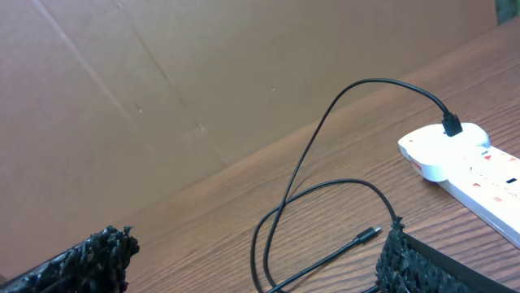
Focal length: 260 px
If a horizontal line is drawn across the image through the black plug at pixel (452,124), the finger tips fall below it.
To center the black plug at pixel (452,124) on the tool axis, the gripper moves 0.199 meters to the right and 0.021 meters down.
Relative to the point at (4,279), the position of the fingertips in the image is higher.
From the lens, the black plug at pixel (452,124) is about 0.269 meters away.
